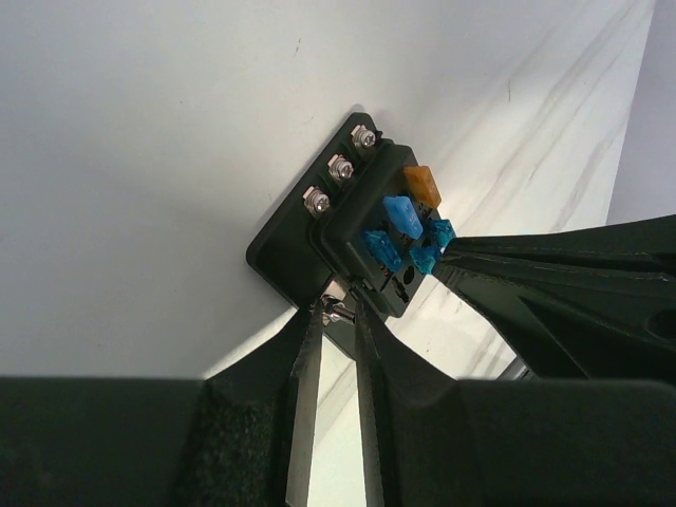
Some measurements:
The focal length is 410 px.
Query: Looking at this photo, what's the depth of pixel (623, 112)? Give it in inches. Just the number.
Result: 17.6
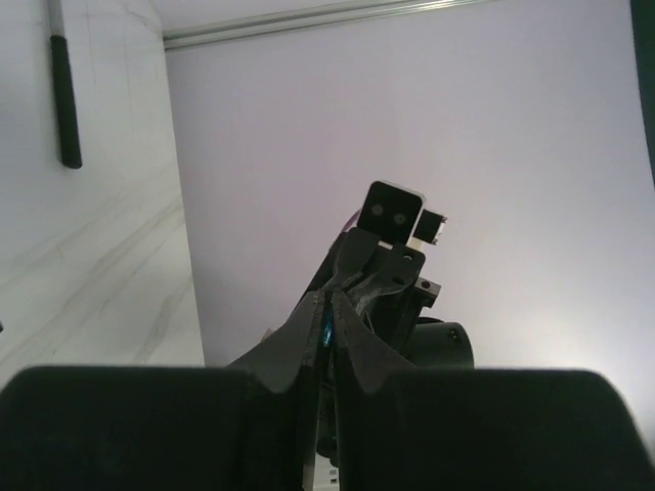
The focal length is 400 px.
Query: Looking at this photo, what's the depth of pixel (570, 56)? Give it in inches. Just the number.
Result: 29.5
